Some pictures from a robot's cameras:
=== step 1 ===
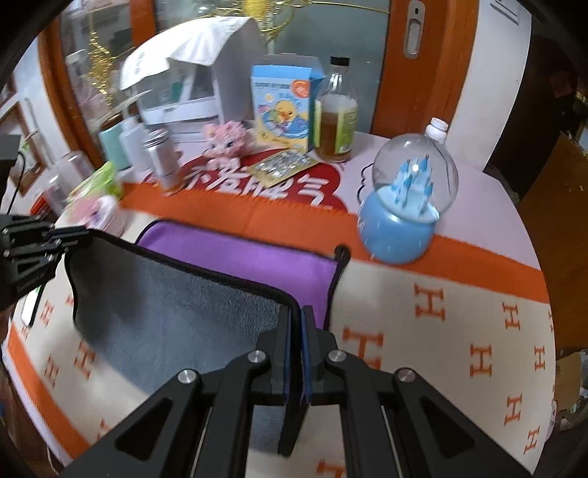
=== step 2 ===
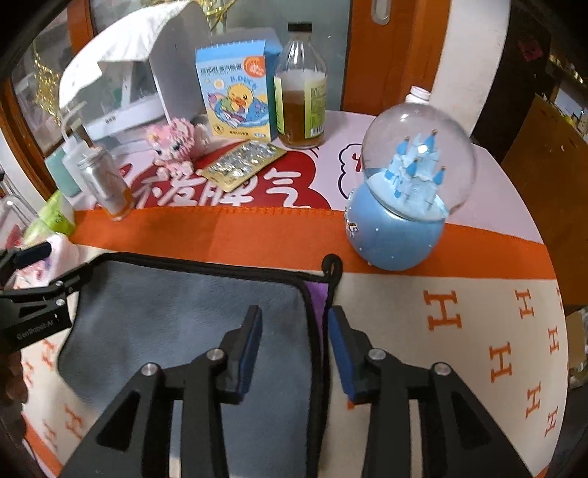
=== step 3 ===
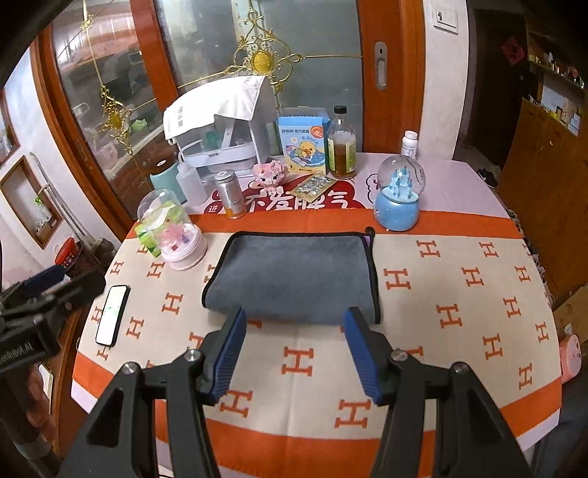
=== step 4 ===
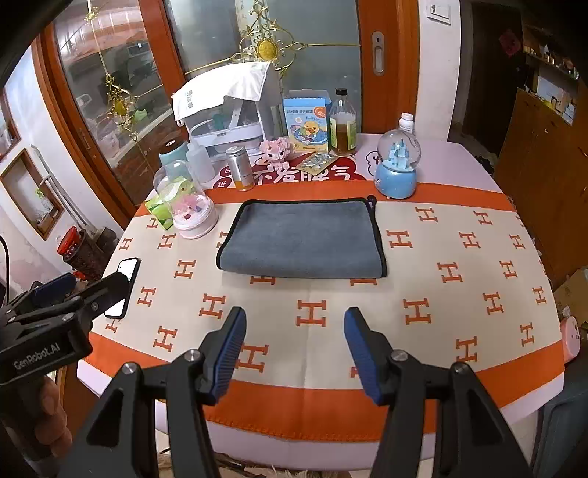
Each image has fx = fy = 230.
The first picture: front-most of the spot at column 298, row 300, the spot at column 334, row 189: spot at column 298, row 300
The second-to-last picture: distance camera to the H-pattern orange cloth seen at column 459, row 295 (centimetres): 33
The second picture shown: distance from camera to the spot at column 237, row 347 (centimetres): 8
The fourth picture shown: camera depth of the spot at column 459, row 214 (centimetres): 42
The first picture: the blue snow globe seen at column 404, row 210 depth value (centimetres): 22
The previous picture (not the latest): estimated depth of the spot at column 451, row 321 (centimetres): 30
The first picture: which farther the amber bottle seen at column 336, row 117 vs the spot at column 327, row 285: amber bottle seen at column 336, row 117
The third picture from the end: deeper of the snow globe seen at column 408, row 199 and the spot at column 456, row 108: spot at column 456, row 108
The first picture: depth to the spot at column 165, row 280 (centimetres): 17
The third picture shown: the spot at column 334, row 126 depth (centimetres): 48
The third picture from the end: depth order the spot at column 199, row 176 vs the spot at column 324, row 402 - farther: spot at column 199, row 176
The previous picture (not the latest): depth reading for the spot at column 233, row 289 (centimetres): 38
